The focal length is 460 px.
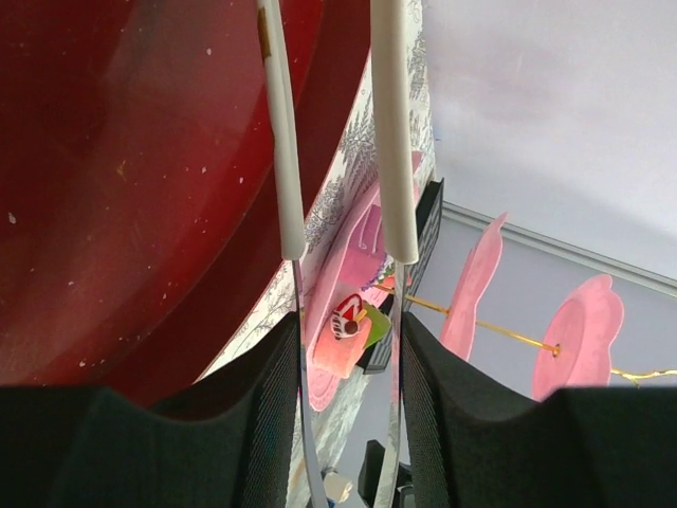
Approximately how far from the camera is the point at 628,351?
0.87 meters

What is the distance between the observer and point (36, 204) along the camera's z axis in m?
0.12

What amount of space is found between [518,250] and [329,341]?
0.68 metres

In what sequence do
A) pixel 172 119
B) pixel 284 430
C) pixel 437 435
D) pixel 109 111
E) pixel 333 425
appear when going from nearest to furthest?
pixel 437 435, pixel 284 430, pixel 109 111, pixel 172 119, pixel 333 425

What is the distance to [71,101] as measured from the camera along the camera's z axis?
4.52 inches

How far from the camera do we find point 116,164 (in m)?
0.14

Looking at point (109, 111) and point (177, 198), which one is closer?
point (109, 111)

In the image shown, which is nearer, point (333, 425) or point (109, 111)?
point (109, 111)

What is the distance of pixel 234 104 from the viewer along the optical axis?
0.17 m

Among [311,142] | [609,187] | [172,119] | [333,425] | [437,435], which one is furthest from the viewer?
[333,425]

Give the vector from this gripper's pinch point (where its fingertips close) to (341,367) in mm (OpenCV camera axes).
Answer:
(-2, 82, 258)

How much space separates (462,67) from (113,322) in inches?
15.15

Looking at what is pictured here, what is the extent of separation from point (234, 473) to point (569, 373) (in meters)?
0.36

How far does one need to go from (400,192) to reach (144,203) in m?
0.09

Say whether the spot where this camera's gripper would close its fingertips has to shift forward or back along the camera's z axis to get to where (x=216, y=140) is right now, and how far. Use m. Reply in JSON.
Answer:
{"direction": "forward", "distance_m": 0.023}

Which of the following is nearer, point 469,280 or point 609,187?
point 469,280

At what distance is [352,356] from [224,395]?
0.34 metres

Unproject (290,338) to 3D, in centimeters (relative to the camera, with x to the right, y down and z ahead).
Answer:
(-1.2, 2.2, 11.9)

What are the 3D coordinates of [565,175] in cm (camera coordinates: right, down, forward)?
(29.1, -10.1, 56.9)

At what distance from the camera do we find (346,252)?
328mm

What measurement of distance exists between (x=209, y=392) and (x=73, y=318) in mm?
81

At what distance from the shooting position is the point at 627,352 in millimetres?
870

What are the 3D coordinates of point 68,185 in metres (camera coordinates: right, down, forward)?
(-0.071, -0.018, 0.122)

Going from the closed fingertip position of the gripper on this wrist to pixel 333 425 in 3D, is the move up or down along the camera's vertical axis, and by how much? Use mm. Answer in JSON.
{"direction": "down", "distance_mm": 244}

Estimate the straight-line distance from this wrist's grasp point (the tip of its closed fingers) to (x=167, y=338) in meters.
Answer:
0.08

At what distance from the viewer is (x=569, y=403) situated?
0.04 meters

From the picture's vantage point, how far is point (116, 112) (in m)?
0.13
